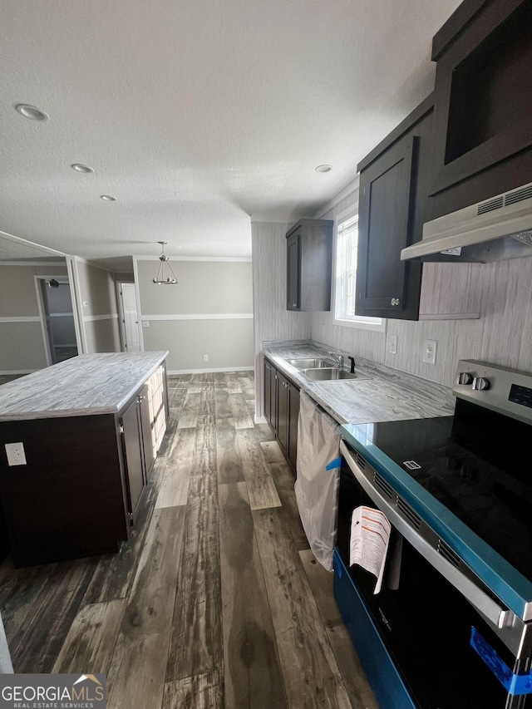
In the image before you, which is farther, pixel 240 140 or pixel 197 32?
pixel 240 140

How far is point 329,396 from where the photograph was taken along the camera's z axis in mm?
1601

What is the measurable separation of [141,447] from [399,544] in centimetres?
182

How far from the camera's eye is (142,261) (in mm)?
5754

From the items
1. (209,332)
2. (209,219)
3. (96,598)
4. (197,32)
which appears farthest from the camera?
(209,332)

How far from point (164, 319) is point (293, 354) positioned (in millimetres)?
3952

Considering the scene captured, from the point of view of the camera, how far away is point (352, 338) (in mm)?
2549

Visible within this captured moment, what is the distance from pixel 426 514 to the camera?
2.29 ft

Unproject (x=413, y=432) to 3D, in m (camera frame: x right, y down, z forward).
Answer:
(0.59, 0.31, 1.12)

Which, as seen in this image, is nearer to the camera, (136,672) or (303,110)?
(136,672)

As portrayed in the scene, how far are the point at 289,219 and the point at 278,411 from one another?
7.29 feet

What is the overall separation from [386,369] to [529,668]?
5.33 ft

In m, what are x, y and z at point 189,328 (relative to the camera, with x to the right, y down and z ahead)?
(-1.68, -0.57, 6.14)

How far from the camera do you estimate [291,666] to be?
114 cm

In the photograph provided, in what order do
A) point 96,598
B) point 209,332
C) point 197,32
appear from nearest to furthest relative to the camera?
point 197,32, point 96,598, point 209,332

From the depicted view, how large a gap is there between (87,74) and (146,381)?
1.85 meters

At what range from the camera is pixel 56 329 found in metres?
9.20

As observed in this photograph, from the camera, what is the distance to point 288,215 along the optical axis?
10.6 feet

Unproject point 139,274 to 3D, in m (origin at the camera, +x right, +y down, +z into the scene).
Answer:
(-2.64, -1.66, 5.79)

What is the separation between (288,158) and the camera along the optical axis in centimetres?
197

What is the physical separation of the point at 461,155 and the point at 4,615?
275 cm

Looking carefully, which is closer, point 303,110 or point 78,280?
point 303,110

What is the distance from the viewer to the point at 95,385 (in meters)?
1.93
